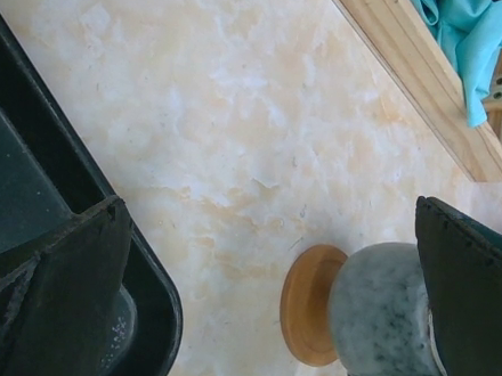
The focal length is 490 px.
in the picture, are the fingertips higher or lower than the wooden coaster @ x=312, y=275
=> higher
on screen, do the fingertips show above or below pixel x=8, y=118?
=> below
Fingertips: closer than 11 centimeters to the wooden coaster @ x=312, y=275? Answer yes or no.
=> no
